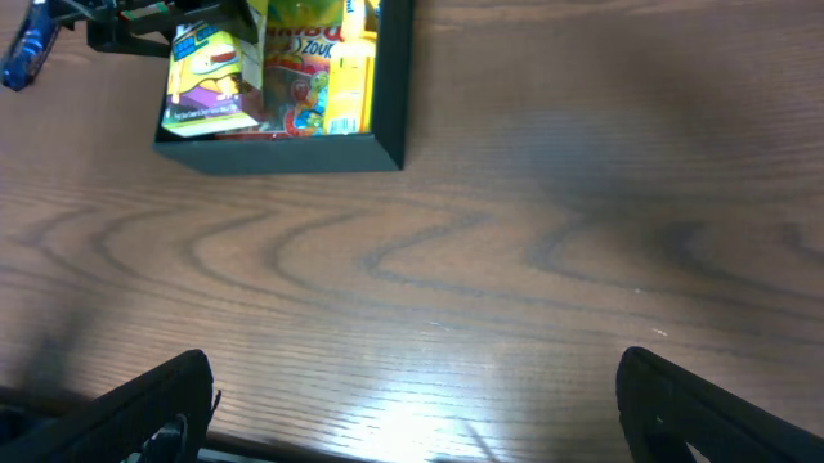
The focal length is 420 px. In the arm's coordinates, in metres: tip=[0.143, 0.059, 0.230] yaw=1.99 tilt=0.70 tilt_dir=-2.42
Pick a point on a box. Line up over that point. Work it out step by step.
Box: pixel (358, 152)
Where the gripper would land: (484, 345)
Error right in the image ≈ -0.093 m
Error up in the image ≈ 0.151 m
Image right, in the arm's axes = (cos(yaw), sin(yaw)) = (cos(1.99), sin(1.99)) = (-0.407, 0.913)
Image up, in the arm's axes = (-sin(yaw), cos(yaw)) = (-0.913, -0.407)
Move = error right * image right + error up * image up = -0.093 * (-0.407, 0.913) + 0.151 * (-0.913, -0.407) = (-0.100, -0.146) m
Target = tip + move = (0.143, 0.059) + (-0.100, -0.146) = (0.043, -0.087) m
Length of the move = sqrt((-0.100)^2 + (-0.146)^2) = 0.177 m
Already lined up (within 0.02 m)? 0.177 >= 0.02, so no
